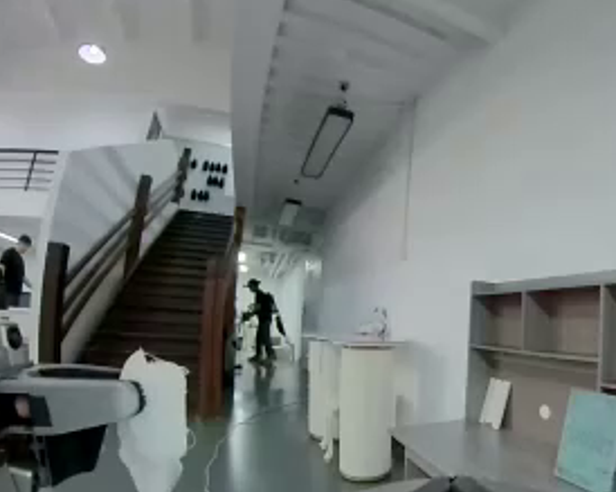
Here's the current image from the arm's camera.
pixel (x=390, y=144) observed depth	301.5 cm
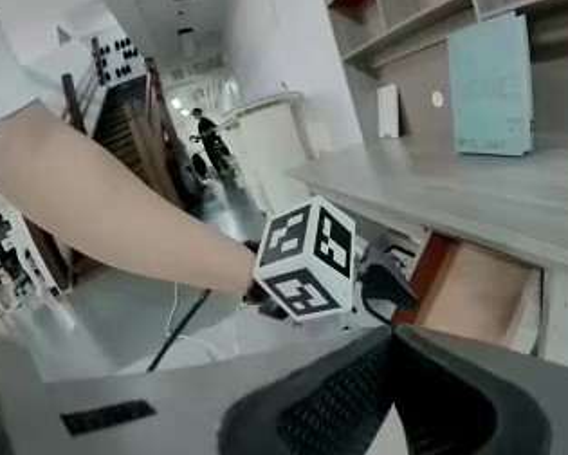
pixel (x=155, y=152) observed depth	266.2 cm
